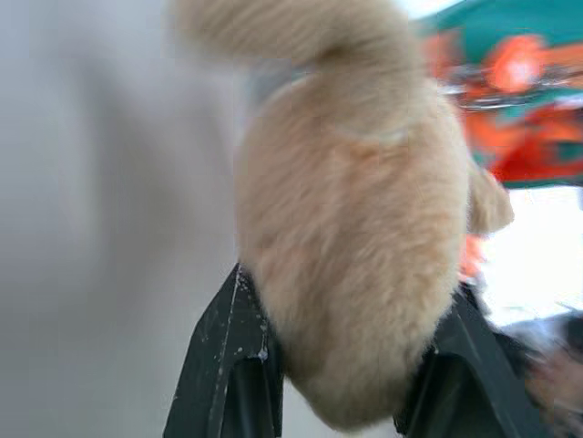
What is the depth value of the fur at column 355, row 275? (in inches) About 2.3 inches
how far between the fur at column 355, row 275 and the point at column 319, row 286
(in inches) About 0.3 inches
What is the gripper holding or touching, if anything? A tan, fuzzy plush object
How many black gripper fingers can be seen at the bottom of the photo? There are two black gripper fingers.
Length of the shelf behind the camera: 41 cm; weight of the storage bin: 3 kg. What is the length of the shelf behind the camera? 41 cm
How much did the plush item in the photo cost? Can't tell from the photo
